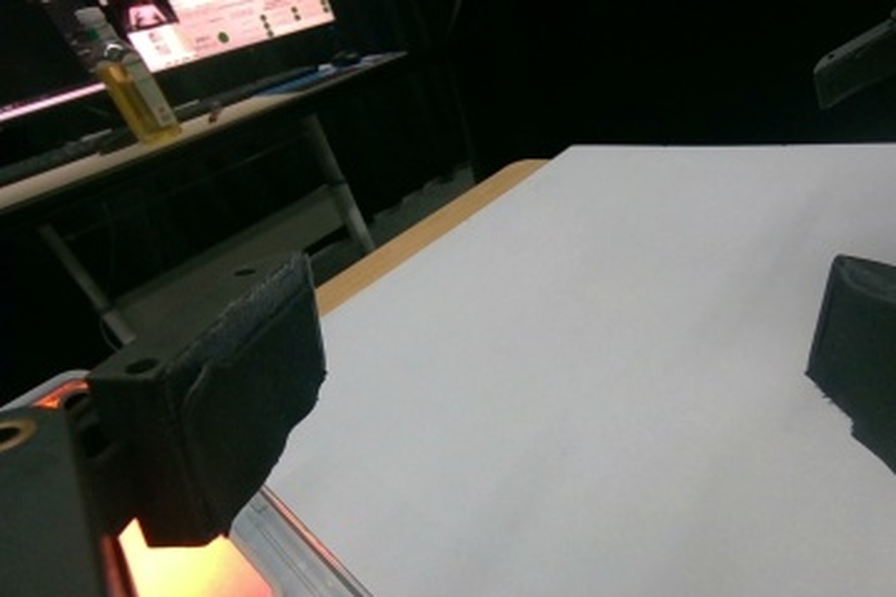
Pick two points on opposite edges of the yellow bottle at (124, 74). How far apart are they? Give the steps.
True span ≈ 7.8 cm
Edges: (107, 85), (143, 64)
Span in pixels = √((143 - 107)² + (85 - 64)²) = 42 px
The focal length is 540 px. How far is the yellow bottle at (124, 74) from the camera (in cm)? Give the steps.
Distance from the camera = focal length × true span / span in pixels = 540 × 7.8 / 42 = 100.3 cm
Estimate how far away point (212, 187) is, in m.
1.622
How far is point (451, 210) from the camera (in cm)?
64.1
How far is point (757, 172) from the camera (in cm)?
49.1
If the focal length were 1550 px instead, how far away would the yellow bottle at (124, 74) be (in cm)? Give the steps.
Distance from the camera = focal length × true span / span in pixels = 1550 × 7.8 / 42 = 287.9 cm
